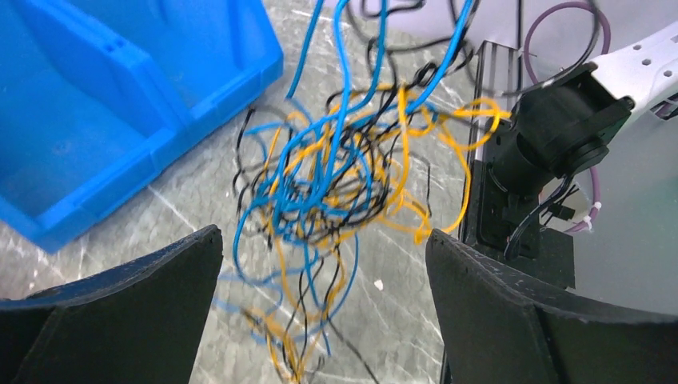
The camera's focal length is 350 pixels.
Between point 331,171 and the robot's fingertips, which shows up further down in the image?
In the image, the robot's fingertips appear further down.
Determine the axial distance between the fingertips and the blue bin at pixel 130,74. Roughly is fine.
Around 18 cm forward.
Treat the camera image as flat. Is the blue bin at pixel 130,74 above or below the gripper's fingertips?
The blue bin at pixel 130,74 appears above the gripper's fingertips in the camera image.
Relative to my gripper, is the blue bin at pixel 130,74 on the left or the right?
Going by the photo, left.
